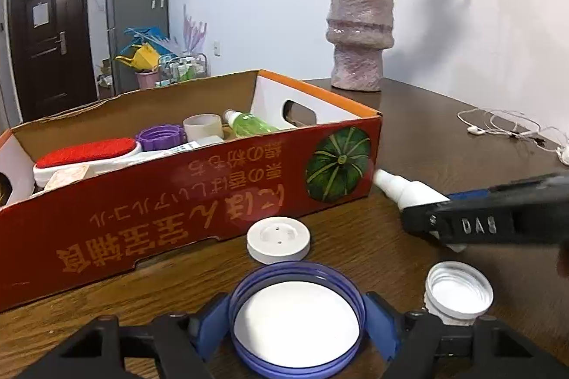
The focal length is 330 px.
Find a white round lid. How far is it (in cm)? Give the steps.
Position in the image: (274, 239)
Endpoints: (247, 243), (310, 235)
Apparent size = √((310 − 247)² + (243 − 235)²) = 64 px
Real size ≈ 4.0 cm
Distance = focal length × real size ÷ apparent size = 330 × 4.0 ÷ 64 = 20.6 cm
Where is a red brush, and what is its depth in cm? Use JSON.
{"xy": [115, 147], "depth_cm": 27.7}
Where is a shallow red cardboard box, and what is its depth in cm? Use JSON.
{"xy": [86, 231], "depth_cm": 15.4}
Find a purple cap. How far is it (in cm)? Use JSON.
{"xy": [161, 137], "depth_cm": 32.0}
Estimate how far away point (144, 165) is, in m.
0.155
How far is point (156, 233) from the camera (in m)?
0.182
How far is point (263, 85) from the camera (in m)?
0.374
